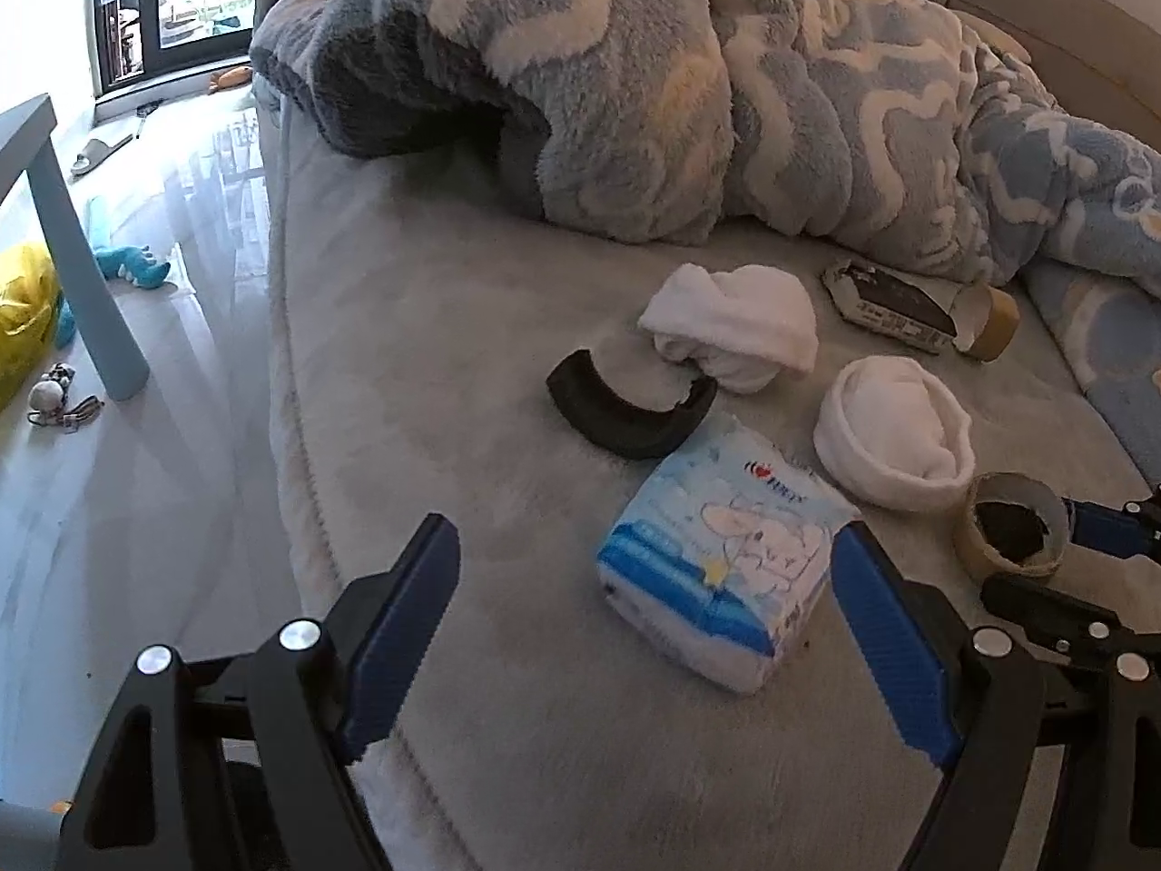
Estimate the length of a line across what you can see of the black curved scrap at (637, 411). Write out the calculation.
True size ~ 4.8 cm
Endpoints: (549, 392), (699, 425)
Size in pixels = sqrt((699 - 549)**2 + (425 - 392)**2) = 154 px
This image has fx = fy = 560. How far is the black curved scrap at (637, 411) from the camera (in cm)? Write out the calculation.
Depth = focal length * true size / size in pixels = 560 * 4.8 / 154 = 17.5 cm
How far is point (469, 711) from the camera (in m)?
0.116
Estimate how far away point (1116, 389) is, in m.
0.294
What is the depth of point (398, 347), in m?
0.189
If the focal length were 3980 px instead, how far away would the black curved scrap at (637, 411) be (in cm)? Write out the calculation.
Depth = focal length * true size / size in pixels = 3980 * 4.8 / 154 = 124.1 cm
